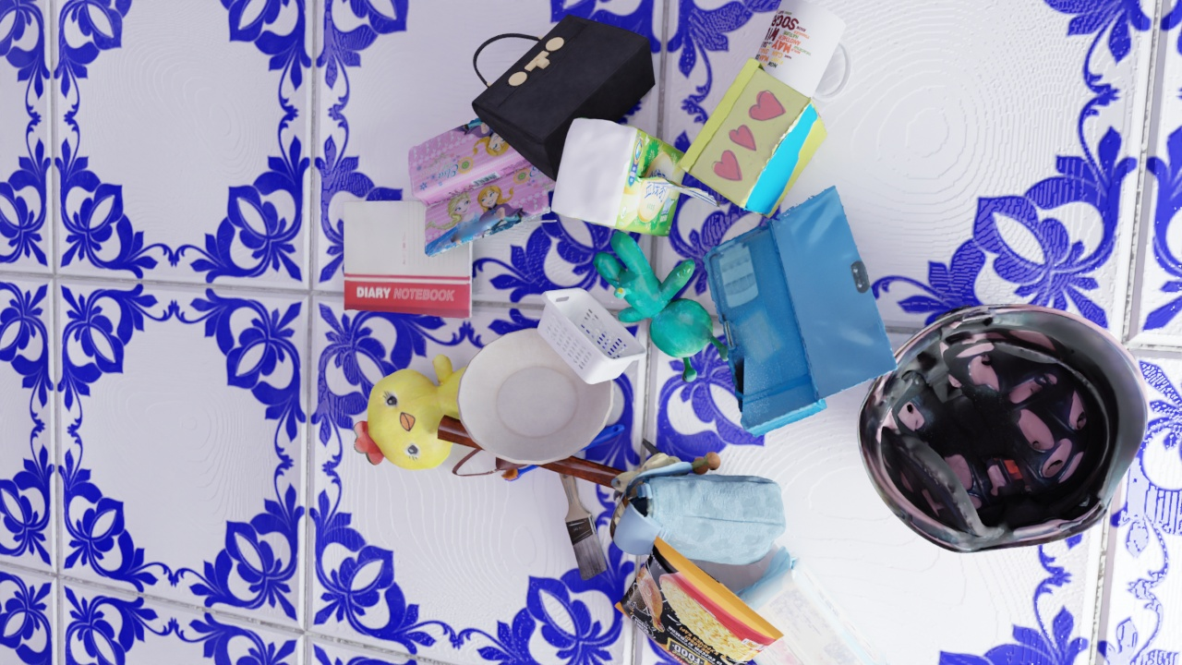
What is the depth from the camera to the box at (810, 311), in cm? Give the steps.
Edge pixels: (757, 227), (823, 409)
Real size across the line of sight ≈ 20.5 cm
Size in the image = √((823 - 757)² + (409 - 227)²) = 194 px
Focal length ≈ 850 px
Distance = focal length · real size / size in the image = 850 · 20.5 / 194 = 89.8 cm
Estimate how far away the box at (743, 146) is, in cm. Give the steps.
Edge pixels: (793, 88), (721, 195)
Real size across the line of sight ≈ 13.2 cm
Size in the image = √((793 - 721)² + (195 - 88)²) = 129 px
Distance = focal length · real size / size in the image = 850 · 13.2 / 129 = 87.0 cm
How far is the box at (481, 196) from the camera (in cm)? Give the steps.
Edge pixels: (425, 228), (554, 182)
Real size across the line of sight ≈ 16.9 cm
Size in the image = √((554 - 425)² + (228 - 182)²) = 137 px
Distance = focal length · real size / size in the image = 850 · 16.9 / 137 = 104.9 cm
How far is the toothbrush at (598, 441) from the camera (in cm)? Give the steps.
Edge pixels: (504, 478), (624, 427)
Real size across the line of sight ≈ 16.6 cm
Size in the image = √((624 - 504)² + (478 - 427)²) = 130 px
Distance = focal length · real size / size in the image = 850 · 16.6 / 130 = 108.5 cm
